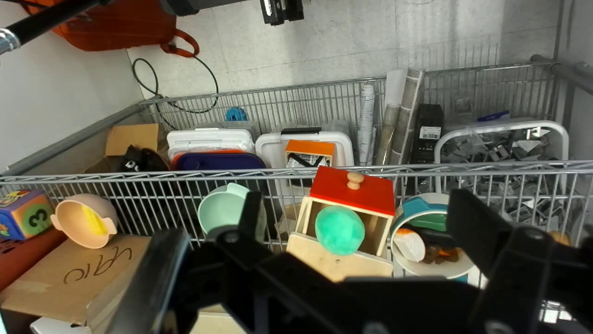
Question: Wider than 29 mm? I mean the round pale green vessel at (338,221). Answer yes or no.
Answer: yes

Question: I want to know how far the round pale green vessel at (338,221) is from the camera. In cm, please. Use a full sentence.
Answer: Relative to the camera, the round pale green vessel at (338,221) sits at a depth of 42.9 cm.

